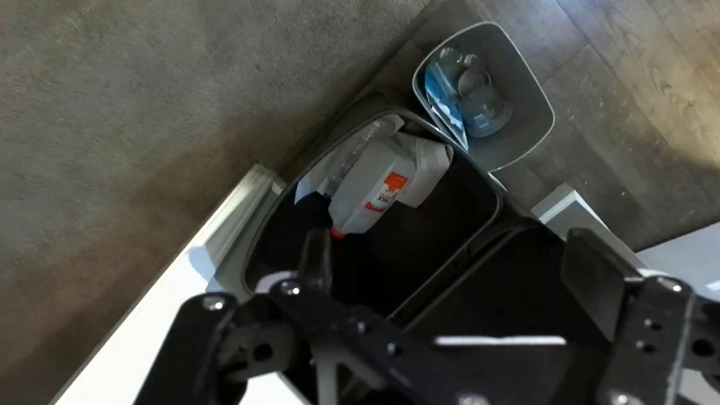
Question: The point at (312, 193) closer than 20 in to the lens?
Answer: no

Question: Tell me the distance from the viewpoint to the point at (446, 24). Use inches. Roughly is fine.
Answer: 42 in

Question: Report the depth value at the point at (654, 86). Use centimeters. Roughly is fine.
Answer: 113 cm

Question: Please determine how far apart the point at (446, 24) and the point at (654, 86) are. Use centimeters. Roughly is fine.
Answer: 58 cm

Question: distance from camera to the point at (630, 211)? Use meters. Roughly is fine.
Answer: 1.27 m

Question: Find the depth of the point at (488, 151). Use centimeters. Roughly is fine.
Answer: 98 cm

